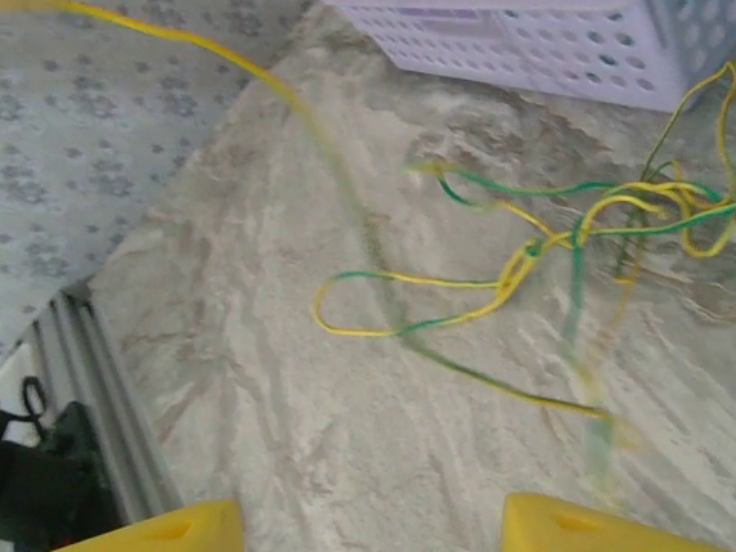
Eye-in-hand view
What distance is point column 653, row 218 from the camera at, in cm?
approx. 27 centimetres

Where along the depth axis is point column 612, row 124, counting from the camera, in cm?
approx. 31 centimetres

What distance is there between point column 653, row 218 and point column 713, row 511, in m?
approx. 0.13 metres

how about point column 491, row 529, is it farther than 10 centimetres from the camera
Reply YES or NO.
YES

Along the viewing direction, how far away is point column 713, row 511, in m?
approx. 0.20 metres

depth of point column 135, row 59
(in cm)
approx. 63 centimetres

